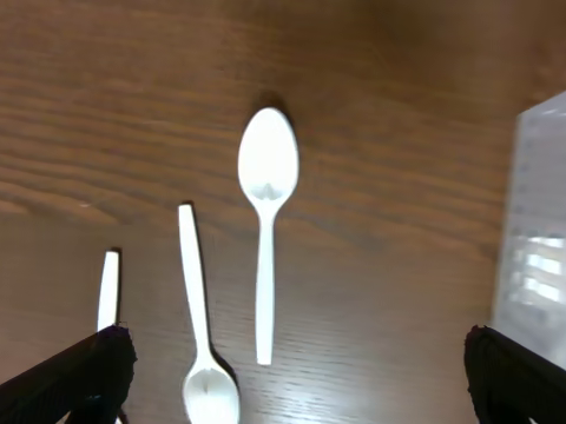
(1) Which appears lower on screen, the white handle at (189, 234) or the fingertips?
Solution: The fingertips.
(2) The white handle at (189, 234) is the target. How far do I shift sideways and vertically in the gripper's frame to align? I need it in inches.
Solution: Left by 2.7 in and down by 2.0 in.
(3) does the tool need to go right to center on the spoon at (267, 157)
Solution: No.
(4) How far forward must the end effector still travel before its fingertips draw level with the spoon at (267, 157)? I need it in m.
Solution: Roughly 0.163 m.
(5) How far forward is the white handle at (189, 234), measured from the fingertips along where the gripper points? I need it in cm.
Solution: Roughly 14.8 cm.
